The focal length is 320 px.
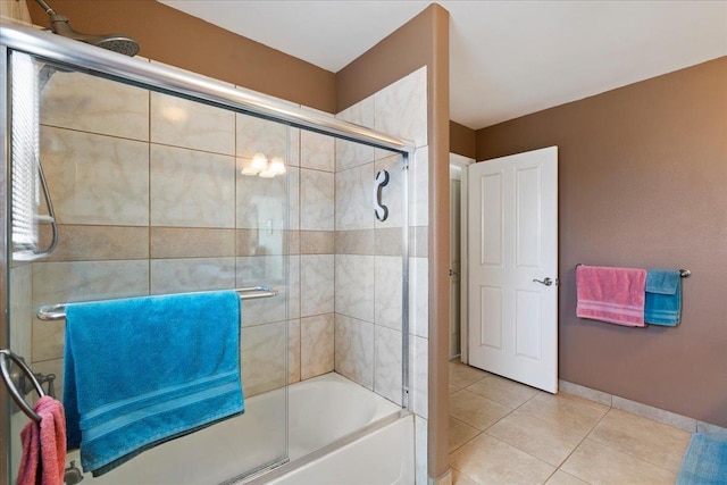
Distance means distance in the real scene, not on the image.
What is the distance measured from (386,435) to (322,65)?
2.22 m

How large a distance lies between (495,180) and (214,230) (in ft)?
7.98

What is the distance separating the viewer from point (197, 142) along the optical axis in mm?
1525

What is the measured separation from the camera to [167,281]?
1.36 metres

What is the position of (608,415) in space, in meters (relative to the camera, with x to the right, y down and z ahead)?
(1.73, 1.22, 2.26)

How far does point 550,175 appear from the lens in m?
2.58

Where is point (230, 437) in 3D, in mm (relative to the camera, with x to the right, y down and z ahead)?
(-616, 901, 1478)

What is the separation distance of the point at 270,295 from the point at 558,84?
2.49 meters

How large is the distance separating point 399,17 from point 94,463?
2.18 meters

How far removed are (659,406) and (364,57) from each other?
3.03 metres

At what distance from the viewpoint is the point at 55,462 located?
644 millimetres

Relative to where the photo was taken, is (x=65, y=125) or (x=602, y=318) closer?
(x=65, y=125)

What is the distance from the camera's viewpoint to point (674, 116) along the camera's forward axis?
214 cm

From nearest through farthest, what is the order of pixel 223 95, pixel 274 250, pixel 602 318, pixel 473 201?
pixel 223 95 → pixel 274 250 → pixel 602 318 → pixel 473 201

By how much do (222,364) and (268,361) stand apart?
37 cm

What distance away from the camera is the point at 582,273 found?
2.46 meters

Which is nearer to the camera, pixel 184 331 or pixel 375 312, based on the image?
pixel 184 331

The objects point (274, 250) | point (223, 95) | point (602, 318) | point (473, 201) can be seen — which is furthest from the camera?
point (473, 201)

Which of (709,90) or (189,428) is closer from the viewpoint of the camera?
(189,428)

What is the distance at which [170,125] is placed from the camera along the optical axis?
1458mm

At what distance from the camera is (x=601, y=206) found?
2436 millimetres

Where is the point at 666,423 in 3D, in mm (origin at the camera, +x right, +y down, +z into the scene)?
(2023, 1207, 2141)

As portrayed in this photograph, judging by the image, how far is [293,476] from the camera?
123 centimetres
